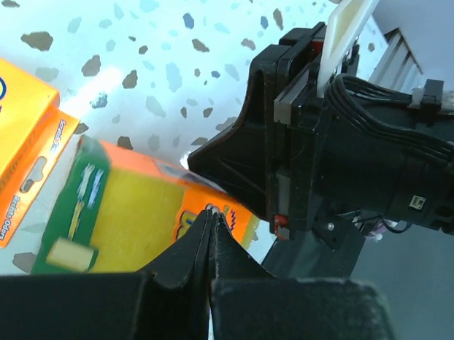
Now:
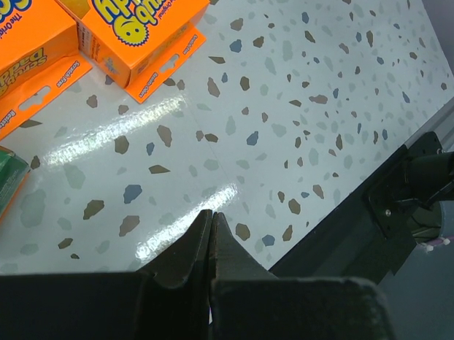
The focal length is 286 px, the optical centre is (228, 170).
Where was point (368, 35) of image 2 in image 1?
[276, 14]
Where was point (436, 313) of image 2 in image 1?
[393, 292]
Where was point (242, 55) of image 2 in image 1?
[112, 108]
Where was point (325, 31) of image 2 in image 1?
[219, 30]
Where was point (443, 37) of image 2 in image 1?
out of view
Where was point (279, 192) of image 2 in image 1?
hidden
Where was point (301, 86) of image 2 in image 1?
[202, 116]
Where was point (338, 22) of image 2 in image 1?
[234, 11]
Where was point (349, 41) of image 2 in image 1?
[253, 33]
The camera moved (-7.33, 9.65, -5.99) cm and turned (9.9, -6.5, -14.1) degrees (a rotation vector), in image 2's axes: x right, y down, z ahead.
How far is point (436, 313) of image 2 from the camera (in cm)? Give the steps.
In image 1: (393, 292)
Lens distortion: small
Corrected for the turn = (393, 292) rotated by (-9.9, 6.5, 14.1) degrees = (412, 418)
Parallax in y = 418 - 313 = 105 px
Pixels from centre = 418 - 170 = 248 px
Depth = (focal length * move down - pixels from centre * move ahead) / parallax = (286 * 9.65 - 248 * (-5.99)) / 105 = (2759.9 - (-1485.52)) / 105 = 4245.42 / 105 = 40.4 cm
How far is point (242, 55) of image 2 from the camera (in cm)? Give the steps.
In image 1: (112, 108)
Lens distortion: small
Corrected for the turn = (112, 108) rotated by (-9.9, 6.5, 14.1) degrees = (162, 138)
Parallax in y = 138 - 55 = 83 px
Pixels from centre = 138 - 170 = -32 px
Depth = (focal length * move down - pixels from centre * move ahead) / parallax = (286 * 9.65 - (-32) * (-5.99)) / 83 = (2759.9 - 191.68) / 83 = 2568.22 / 83 = 30.9 cm
